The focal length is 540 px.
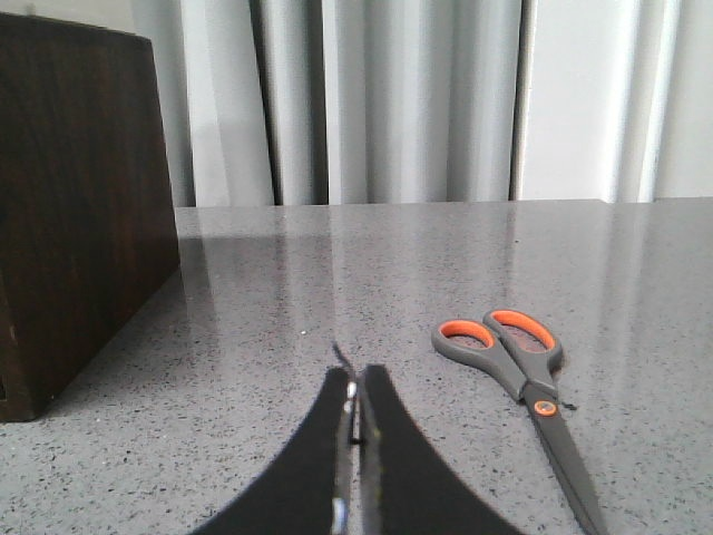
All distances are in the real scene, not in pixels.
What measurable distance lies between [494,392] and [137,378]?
0.700 feet

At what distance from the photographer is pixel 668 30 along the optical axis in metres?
0.651

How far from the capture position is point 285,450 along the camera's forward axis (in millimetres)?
81

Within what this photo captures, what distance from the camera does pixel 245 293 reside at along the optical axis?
0.461 meters

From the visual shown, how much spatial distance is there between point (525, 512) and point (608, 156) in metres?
0.606

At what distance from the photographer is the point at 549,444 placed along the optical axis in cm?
26.2

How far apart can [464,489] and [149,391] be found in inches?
11.32

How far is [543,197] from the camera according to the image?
0.756m

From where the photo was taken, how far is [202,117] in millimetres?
715

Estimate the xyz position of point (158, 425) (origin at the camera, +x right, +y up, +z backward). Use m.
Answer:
(-0.107, -0.090, -0.291)

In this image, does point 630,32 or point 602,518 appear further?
point 630,32

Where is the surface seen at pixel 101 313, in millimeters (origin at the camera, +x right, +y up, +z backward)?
(-173, -39, -369)

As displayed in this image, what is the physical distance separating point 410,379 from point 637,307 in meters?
0.206

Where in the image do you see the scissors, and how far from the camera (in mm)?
(524, 380), 307 mm

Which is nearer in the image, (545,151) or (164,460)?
(164,460)

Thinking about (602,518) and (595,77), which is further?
(595,77)

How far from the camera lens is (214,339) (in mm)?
382

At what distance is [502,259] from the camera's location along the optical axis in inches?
20.95
